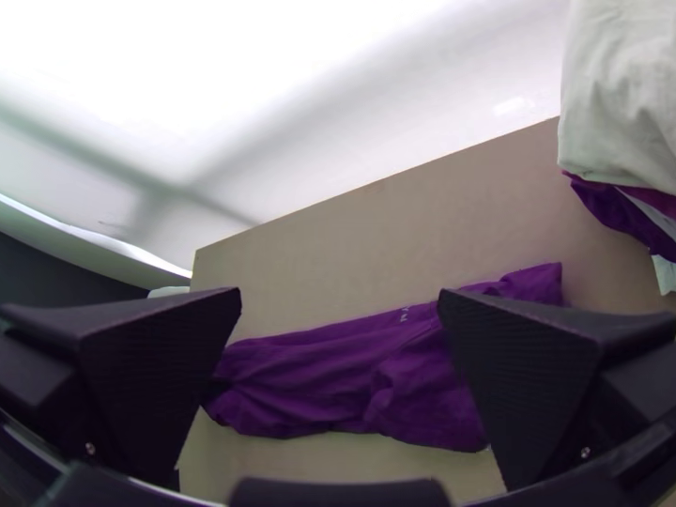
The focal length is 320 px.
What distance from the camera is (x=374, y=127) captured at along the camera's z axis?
476 millimetres

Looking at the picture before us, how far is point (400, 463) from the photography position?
0.338 m

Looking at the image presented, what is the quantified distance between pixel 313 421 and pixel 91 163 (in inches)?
26.90

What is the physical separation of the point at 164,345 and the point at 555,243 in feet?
1.188

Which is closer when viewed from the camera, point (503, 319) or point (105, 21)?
point (503, 319)

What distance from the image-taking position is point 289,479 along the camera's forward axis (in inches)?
17.05

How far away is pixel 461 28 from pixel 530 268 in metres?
0.294

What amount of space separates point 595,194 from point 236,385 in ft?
1.983

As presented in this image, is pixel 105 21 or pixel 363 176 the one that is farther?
pixel 363 176

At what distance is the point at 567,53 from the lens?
0.150 m

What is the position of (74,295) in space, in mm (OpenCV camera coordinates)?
(-1317, 259, 1214)

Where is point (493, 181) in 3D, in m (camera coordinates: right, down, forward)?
(0.196, -0.086, 0.365)

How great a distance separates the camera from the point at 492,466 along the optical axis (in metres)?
0.268

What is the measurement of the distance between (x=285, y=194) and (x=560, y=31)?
59.9 centimetres

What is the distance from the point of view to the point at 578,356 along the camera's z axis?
0.044 metres

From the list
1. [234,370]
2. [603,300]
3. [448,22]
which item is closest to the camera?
[603,300]

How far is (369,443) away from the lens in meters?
0.373

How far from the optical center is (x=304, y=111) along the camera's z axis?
45.2cm

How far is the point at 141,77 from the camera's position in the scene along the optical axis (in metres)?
0.361

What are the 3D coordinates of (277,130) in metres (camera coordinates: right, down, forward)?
(-0.100, -0.199, 0.492)

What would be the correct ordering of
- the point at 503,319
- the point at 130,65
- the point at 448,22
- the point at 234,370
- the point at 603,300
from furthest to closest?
the point at 234,370
the point at 130,65
the point at 448,22
the point at 603,300
the point at 503,319

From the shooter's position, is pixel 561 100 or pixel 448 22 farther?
pixel 448 22
